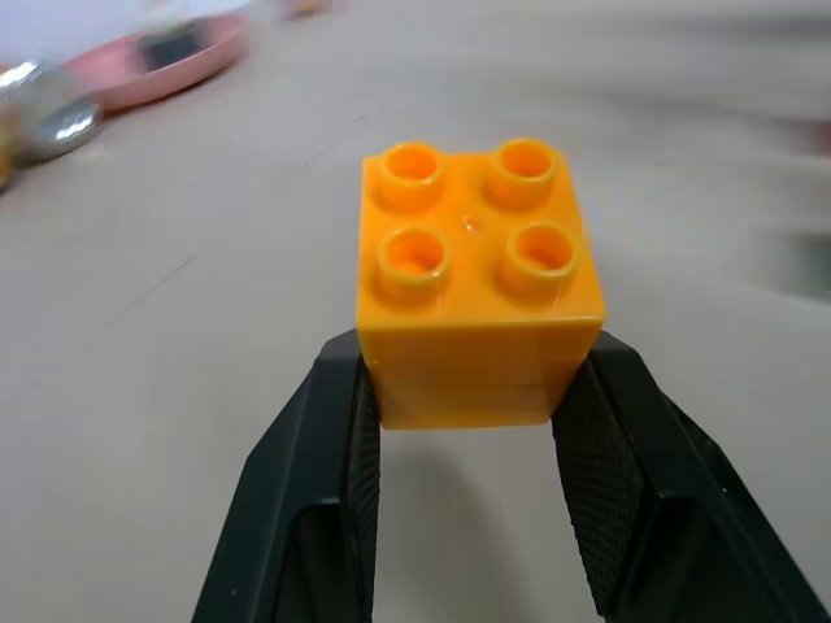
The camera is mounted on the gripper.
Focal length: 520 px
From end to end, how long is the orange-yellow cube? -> 0.048m
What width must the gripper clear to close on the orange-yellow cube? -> 0.034m
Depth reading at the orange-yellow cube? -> 0.071m
